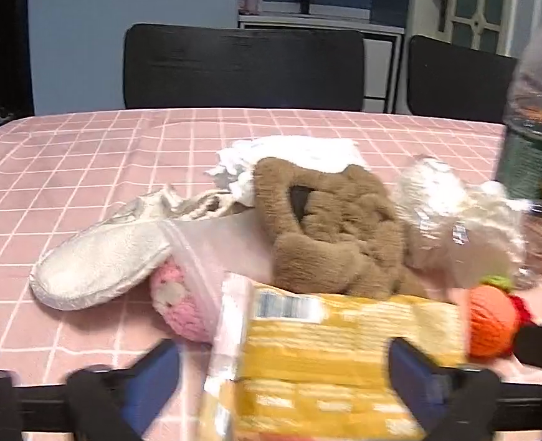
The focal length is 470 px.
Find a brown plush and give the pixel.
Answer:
(331, 231)

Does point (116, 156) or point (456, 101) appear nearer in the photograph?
point (116, 156)

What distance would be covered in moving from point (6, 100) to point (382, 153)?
338.8cm

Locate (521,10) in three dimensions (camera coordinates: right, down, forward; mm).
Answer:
(778, -670, 1209)

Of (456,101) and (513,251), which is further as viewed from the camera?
(456,101)

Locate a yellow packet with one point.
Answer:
(331, 368)

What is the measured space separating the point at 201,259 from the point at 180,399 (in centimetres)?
7.5

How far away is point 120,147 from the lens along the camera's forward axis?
55.3 centimetres

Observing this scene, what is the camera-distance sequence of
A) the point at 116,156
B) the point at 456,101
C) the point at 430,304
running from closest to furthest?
the point at 430,304 < the point at 116,156 < the point at 456,101

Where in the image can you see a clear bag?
(221, 261)

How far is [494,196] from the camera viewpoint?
285 mm

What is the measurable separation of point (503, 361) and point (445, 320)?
0.076 metres

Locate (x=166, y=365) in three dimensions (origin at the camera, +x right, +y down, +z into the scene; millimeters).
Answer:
(-31, 41, 128)

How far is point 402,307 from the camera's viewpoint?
0.225m

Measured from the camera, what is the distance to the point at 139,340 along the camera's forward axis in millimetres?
264

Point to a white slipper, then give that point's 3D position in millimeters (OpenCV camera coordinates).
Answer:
[101,262], at (-112, 27, 292)

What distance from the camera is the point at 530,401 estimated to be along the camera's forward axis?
0.083 metres

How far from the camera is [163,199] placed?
357mm

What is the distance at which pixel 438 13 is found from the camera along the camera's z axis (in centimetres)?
193.2

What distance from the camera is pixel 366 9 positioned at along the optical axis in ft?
8.107

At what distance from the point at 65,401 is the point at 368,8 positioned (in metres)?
2.761
